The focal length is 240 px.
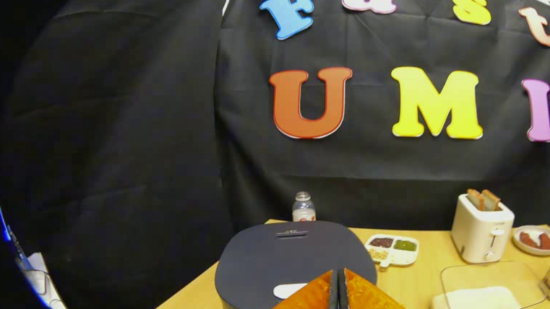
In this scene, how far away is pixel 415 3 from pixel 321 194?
1.042 metres

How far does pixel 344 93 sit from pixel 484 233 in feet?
2.265

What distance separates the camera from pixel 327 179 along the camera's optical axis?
82.4cm

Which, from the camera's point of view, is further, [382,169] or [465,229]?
[382,169]

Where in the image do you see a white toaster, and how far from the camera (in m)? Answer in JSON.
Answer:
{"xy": [480, 227], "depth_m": 0.325}

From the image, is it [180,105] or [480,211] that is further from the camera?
[180,105]

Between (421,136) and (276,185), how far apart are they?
1.932 ft

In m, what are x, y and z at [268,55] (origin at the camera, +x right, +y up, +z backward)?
(-0.060, 0.496, -0.947)

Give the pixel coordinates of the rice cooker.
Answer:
[291, 264]

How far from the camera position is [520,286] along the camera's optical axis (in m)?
0.186

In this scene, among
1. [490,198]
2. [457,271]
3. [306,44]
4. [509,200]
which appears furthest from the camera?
[306,44]

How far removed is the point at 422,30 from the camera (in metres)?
0.664

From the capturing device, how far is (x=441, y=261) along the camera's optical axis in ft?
1.306

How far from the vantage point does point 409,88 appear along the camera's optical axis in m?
0.696

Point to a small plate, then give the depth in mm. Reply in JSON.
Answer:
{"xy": [538, 240], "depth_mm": 274}

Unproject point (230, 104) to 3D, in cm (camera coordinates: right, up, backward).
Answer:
(-20.8, 25.2, -100.7)

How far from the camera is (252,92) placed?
37.97 inches

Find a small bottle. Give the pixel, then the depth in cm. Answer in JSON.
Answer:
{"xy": [303, 206], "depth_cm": 56.1}

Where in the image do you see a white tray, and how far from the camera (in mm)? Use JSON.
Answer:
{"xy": [392, 248], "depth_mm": 503}

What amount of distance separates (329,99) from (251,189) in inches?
21.15

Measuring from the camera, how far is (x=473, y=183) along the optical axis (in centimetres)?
58.2

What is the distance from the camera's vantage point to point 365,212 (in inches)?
30.30
